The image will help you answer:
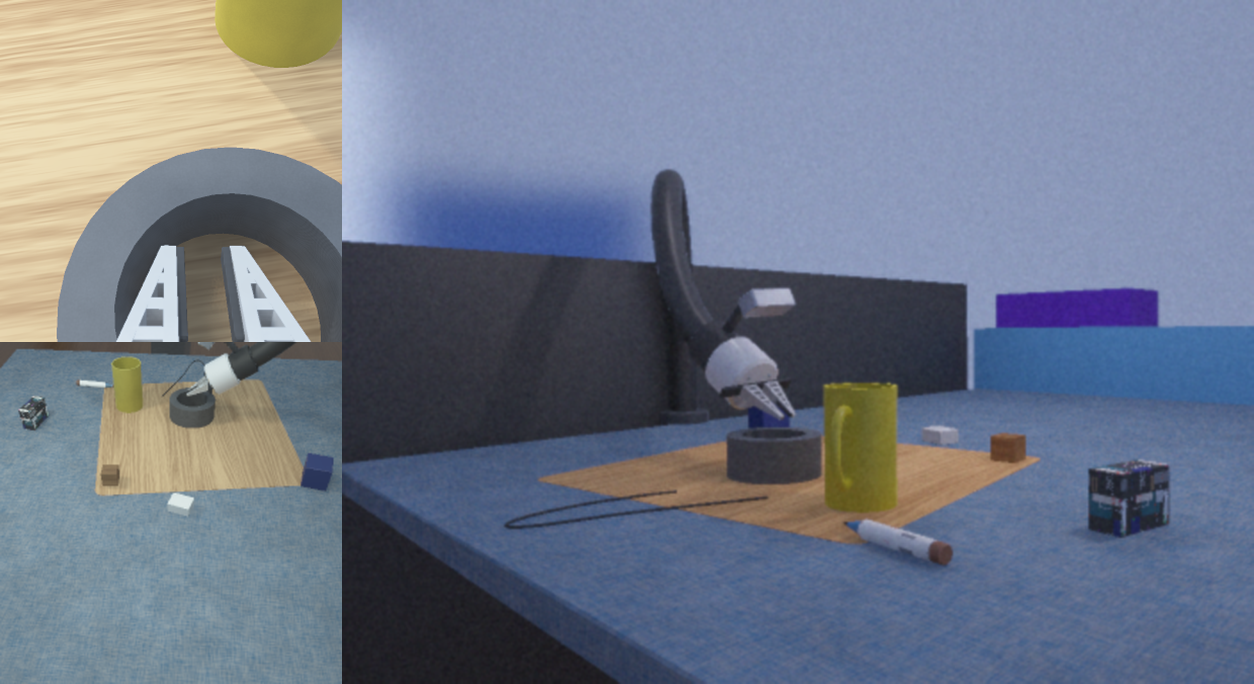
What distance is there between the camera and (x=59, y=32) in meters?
0.249

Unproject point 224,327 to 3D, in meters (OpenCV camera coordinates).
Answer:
(0.022, 0.064, 0.179)

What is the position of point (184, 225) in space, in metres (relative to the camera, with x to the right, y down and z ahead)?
(0.005, 0.021, 0.173)

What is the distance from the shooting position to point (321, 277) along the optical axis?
16.5 cm

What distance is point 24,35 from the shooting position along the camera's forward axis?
24.9 cm

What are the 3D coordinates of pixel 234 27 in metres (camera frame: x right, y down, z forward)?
(0.032, -0.073, 0.222)

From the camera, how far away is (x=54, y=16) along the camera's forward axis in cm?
25.4

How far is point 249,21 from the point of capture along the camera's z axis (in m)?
0.211

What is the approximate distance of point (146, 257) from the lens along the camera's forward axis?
0.169 meters

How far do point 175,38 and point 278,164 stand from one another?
0.118 m

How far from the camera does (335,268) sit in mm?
149

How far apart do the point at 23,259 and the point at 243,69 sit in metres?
0.145

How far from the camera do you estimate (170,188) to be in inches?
6.04

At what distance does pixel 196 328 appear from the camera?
7.05 inches
